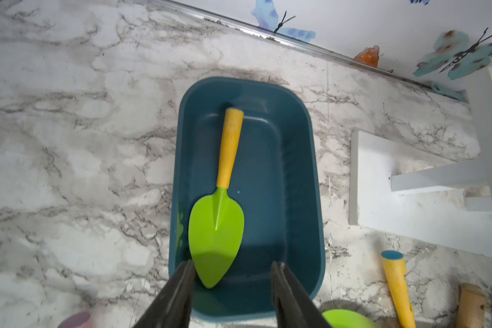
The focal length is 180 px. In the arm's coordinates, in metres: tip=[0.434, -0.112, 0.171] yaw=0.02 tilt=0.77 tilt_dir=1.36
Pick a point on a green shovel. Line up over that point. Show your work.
Green shovel: at (216, 227)
Where the gripper would land: (206, 243)
Offset right in the image ≈ 0.011 m
Offset up in the image ≈ 0.017 m
Image right, in the arm's axes = (cos(yaw), sin(yaw)) = (cos(0.02), sin(0.02)) = (1.000, 0.020)
Image up, in the arm's axes = (-sin(yaw), cos(yaw)) = (-0.020, 1.000)
Move = offset right * image right + offset up * image up = 0.011 * (1.000, 0.020) + 0.017 * (-0.020, 1.000) = (0.011, 0.017) m
New position = tip + move = (0.434, -0.112) + (0.011, 0.017) = (0.445, -0.095) m
Length of the move = sqrt(0.011^2 + 0.017^2) = 0.02025 m
Already lined up (within 0.02 m)? 0.02025 >= 0.02, so no
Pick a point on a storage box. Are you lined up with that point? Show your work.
Storage box: at (280, 185)
Where the gripper would land: (206, 243)
Offset right in the image ≈ 0.106 m
Offset up in the image ≈ 0.074 m
Image right, in the arm's axes = (cos(yaw), sin(yaw)) = (cos(0.02), sin(0.02)) = (1.000, 0.020)
Image up, in the arm's axes = (-sin(yaw), cos(yaw)) = (-0.020, 1.000)
Move = offset right * image right + offset up * image up = 0.106 * (1.000, 0.020) + 0.074 * (-0.020, 1.000) = (0.105, 0.076) m
New position = tip + move = (0.434, -0.112) + (0.105, 0.076) = (0.539, -0.036) m
Length of the move = sqrt(0.105^2 + 0.076^2) = 0.130 m
Lined up (within 0.02 m)? 0.130 >= 0.02, so no
